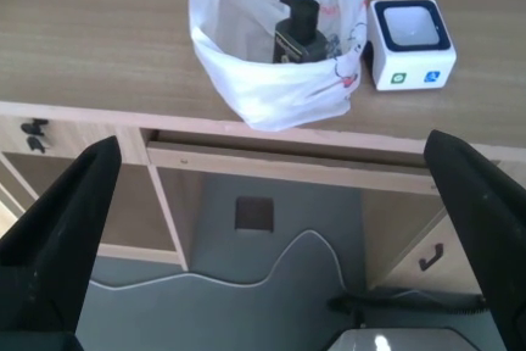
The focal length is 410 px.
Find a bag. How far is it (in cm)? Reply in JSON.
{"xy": [264, 72], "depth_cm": 42.1}
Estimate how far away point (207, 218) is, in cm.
120.7
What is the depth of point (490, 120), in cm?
51.8
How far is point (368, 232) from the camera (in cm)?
113.2
